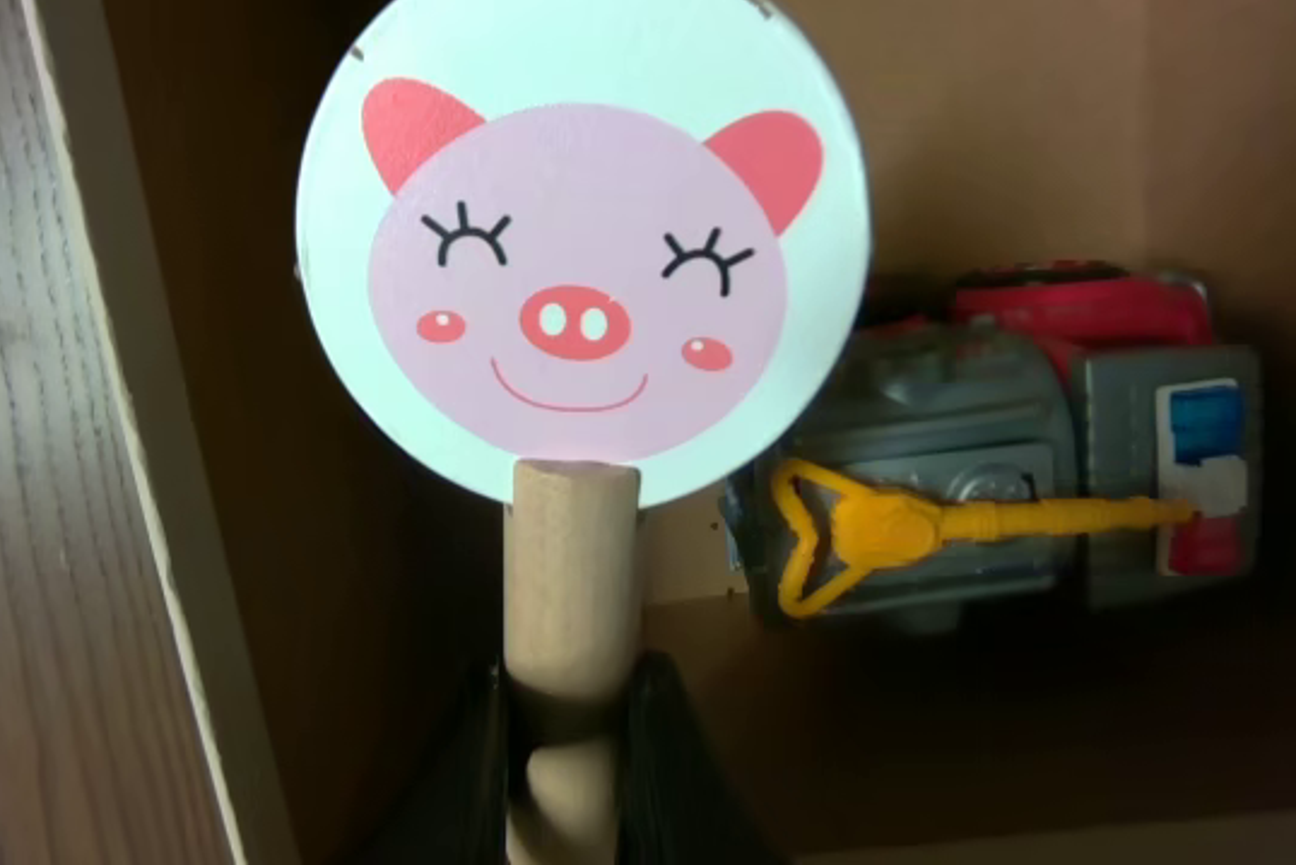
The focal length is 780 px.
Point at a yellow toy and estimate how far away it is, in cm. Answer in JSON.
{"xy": [894, 528], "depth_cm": 11.6}
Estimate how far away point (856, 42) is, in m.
0.176
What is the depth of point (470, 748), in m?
0.072
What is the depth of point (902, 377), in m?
0.124
